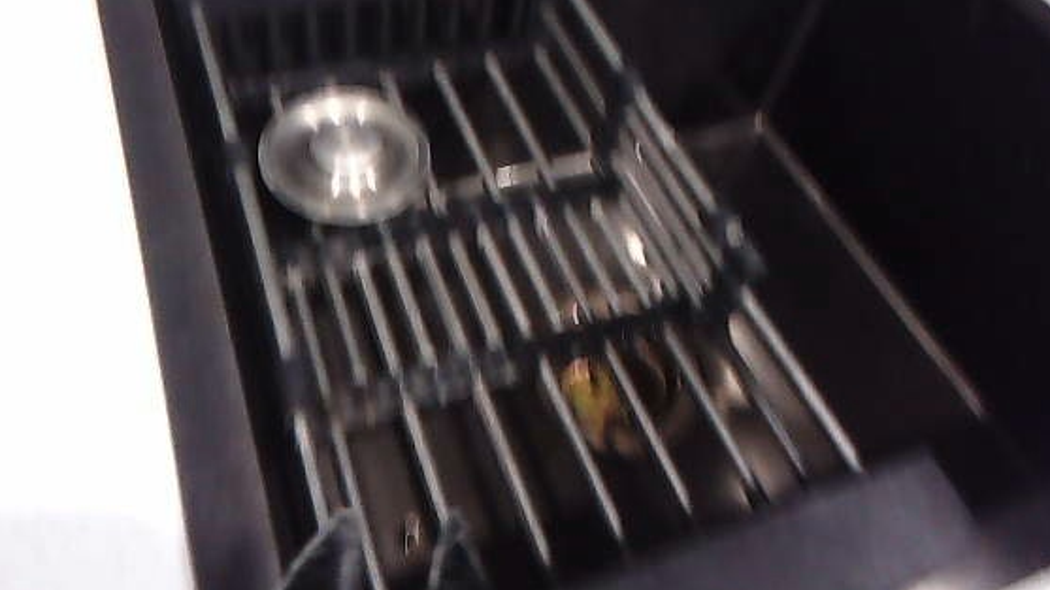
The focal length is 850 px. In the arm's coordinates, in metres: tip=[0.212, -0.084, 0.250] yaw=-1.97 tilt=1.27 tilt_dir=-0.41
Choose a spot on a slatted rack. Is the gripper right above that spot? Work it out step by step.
Slatted rack: at (506, 262)
Going straight down, the gripper lands: below the image
Offset right in the image: about 0.031 m
Offset up in the image: about 0.236 m
Image right, in the arm's axes = (cos(yaw), sin(yaw)) = (cos(-1.97), sin(-1.97)) = (-0.389, -0.921)
Image up, in the arm's axes = (-sin(yaw), cos(yaw)) = (0.921, -0.389)
Move = offset right * image right + offset up * image up = 0.031 * (-0.389, -0.921) + 0.236 * (0.921, -0.389) = (0.205, -0.120) m
Target = tip + move = (0.212, -0.084) + (0.205, -0.120) = (0.417, -0.204) m
Length of the move = sqrt(0.205^2 + (-0.120)^2) = 0.238 m
Lined up (within 0.02 m)? 0.238 >= 0.02, so no
